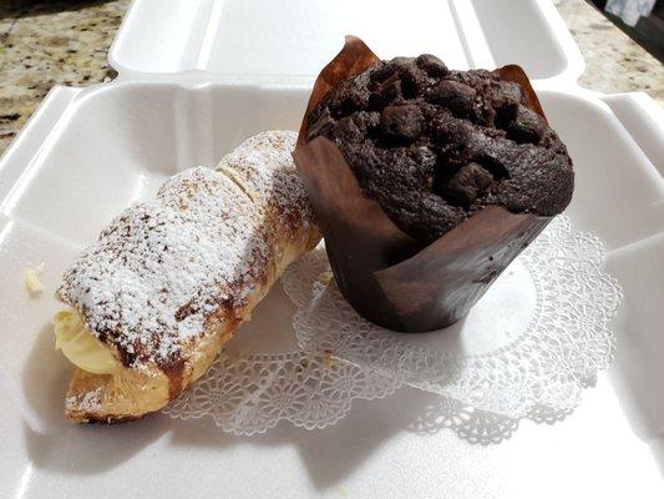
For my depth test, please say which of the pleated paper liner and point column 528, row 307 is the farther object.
Point column 528, row 307.
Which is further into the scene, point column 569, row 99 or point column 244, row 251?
I think point column 569, row 99.
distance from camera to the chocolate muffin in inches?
That's 10.9 inches.
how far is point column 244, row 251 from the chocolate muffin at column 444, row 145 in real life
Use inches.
Straight line: 2.9 inches.
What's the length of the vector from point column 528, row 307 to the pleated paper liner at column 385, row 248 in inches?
Roughly 2.9 inches.
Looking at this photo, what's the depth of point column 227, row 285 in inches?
11.4 inches or so.
